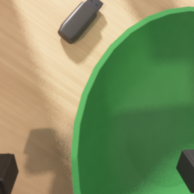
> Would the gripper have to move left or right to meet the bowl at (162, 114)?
right
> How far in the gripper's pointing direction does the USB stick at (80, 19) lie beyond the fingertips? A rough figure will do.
7 centimeters
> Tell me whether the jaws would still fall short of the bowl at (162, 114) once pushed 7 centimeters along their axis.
no
